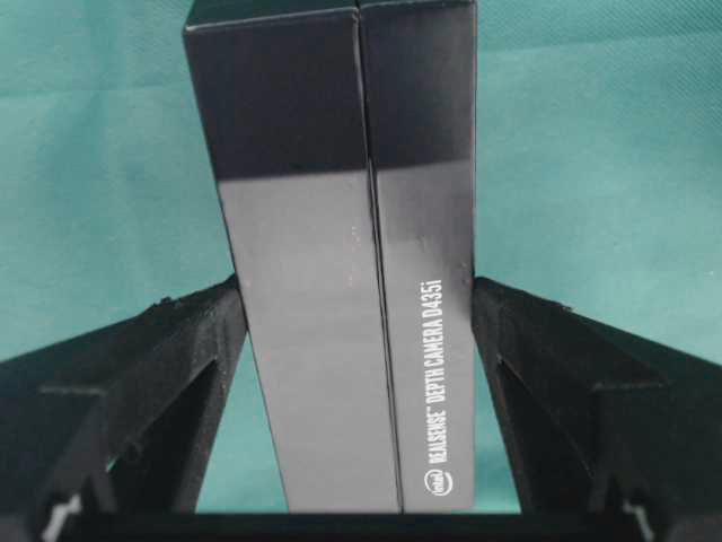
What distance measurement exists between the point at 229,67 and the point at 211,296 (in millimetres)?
46

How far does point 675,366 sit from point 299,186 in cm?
7.5

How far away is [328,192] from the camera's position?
14.3cm

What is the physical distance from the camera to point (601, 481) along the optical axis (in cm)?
9.2

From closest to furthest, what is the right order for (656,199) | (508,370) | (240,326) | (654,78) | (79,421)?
(79,421), (508,370), (240,326), (654,78), (656,199)

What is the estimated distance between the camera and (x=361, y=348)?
165 millimetres

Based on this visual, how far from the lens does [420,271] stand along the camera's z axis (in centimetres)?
15.4

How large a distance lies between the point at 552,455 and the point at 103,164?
173 mm

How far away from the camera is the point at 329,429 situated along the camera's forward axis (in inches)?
6.98

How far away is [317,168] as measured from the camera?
0.140m

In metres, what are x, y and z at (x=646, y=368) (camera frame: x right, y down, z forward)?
(0.041, 0.014, 0.100)

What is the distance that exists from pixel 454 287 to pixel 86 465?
8.9cm

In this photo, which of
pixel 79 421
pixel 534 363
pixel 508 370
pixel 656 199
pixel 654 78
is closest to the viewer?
pixel 79 421

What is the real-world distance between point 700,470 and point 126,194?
20.1 centimetres

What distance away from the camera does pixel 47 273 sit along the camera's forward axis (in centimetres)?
25.5

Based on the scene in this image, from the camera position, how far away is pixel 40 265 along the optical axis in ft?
0.831

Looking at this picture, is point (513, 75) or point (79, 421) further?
point (513, 75)

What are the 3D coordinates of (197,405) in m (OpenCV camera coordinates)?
(-0.029, 0.027, 0.138)

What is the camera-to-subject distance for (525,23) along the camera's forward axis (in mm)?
227

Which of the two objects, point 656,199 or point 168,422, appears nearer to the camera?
point 168,422

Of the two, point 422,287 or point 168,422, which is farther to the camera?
point 422,287

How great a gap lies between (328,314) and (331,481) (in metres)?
0.053

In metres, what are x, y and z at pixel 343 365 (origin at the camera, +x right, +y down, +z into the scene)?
(-0.001, 0.023, 0.167)
